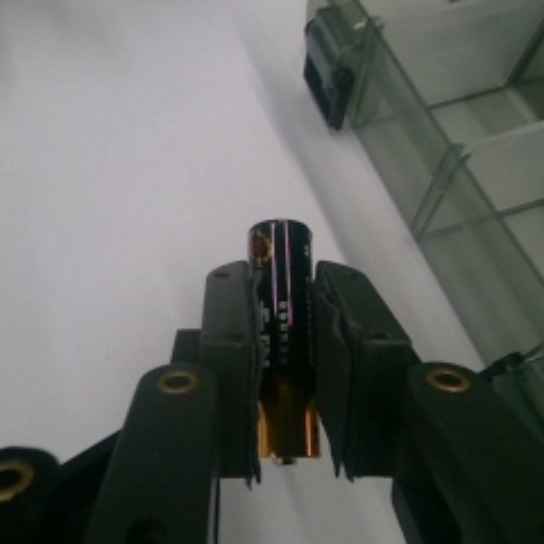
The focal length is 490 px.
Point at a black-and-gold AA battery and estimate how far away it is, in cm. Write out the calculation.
Position in the image: (277, 241)
Endpoints: (278, 220), (290, 460)
Size in pixels = sqrt((290 - 278)^2 + (460 - 220)^2) = 240 px
Actual size ≈ 4.9 cm
Distance = focal length * actual size / size in pixels = 490 * 4.9 / 240 = 10.0 cm
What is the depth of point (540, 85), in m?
0.166
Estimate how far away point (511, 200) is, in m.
0.149
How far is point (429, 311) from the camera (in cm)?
14.4
